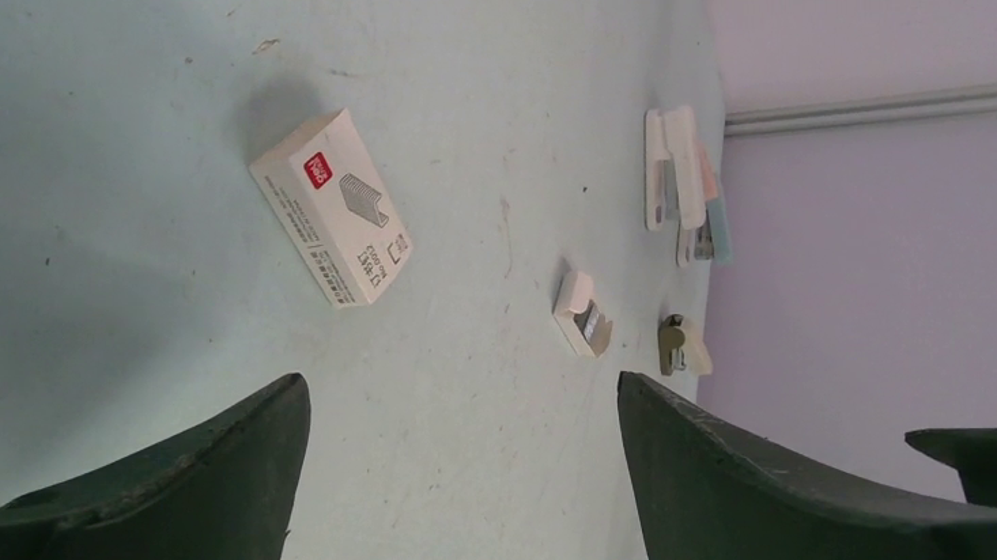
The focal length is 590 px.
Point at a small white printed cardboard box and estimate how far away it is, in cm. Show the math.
Location: (314, 174)
Endpoints: (293, 133), (387, 286)
Apparent size = sqrt((387 - 293)^2 + (286 - 133)^2) = 180 px
Real size ≈ 5.5 cm
Distance from the camera = focal length * real size / apparent size = 590 * 5.5 / 180 = 18.0 cm
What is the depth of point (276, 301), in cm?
17.8
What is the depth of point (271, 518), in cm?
12.2
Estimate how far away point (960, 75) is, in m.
0.735
